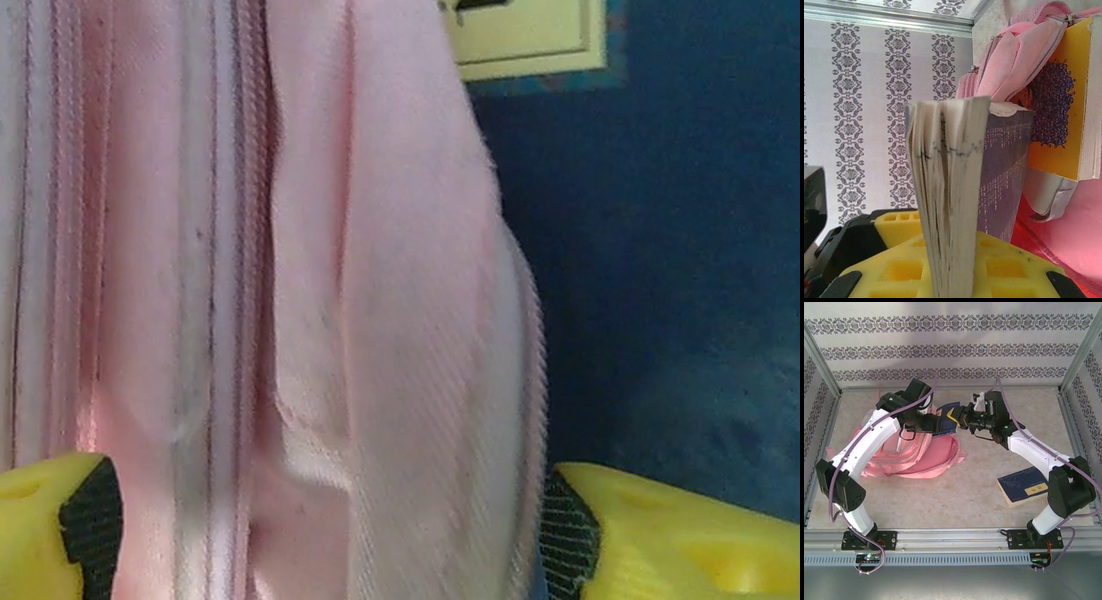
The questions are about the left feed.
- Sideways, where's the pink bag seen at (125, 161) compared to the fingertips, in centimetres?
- Estimate: 3.0 cm to the left.
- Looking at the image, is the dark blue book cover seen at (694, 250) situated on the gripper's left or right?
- right
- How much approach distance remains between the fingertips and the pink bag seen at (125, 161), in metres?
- Around 0.028 m to go.
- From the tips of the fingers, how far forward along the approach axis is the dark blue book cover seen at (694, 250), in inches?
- 0.6 in forward.
